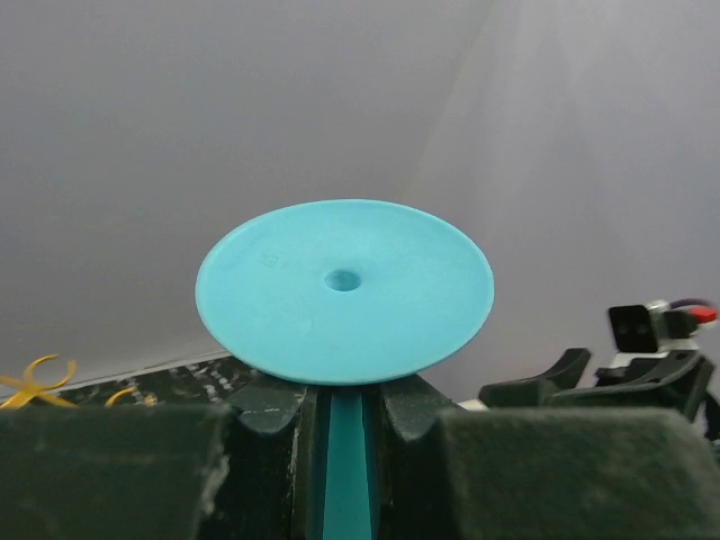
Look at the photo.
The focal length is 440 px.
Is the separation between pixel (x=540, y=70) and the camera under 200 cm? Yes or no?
Yes
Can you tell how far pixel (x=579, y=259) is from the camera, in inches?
28.7 in
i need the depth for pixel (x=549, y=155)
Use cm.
75.7 cm
